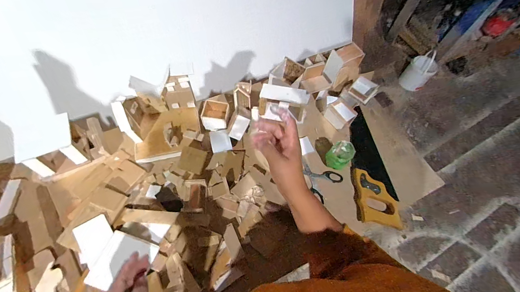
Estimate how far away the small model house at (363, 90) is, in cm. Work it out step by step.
Endpoints: (353, 82), (373, 96)
Real span ~ 7.3 cm
Span in pixels = sqrt((373 - 353)**2 + (96 - 82)**2) = 24 px
Focal length ~ 230 px
Distance from the camera = focal length * real span / span in pixels = 230 * 7.3 / 24 = 70.0 cm
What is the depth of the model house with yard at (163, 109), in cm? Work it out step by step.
Endpoints: (132, 75), (149, 162)
Real span ~ 22.7 cm
Span in pixels = sqrt((149 - 132)**2 + (162 - 75)**2) = 89 px
Distance from the camera = focal length * real span / span in pixels = 230 * 22.7 / 89 = 58.7 cm
